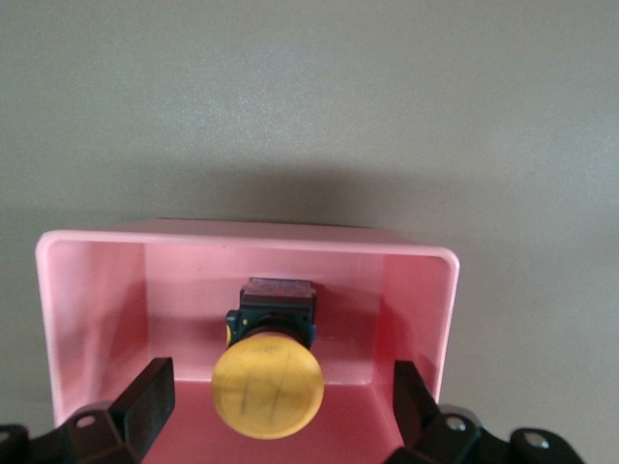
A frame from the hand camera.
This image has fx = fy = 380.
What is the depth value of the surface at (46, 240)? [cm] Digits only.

12.0

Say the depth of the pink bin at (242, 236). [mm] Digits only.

134

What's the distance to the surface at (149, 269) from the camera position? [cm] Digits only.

19.6

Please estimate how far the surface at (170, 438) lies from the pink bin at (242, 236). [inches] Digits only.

4.4

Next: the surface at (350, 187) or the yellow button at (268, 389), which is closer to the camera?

yellow button at (268, 389)

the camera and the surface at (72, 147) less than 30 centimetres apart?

Yes.

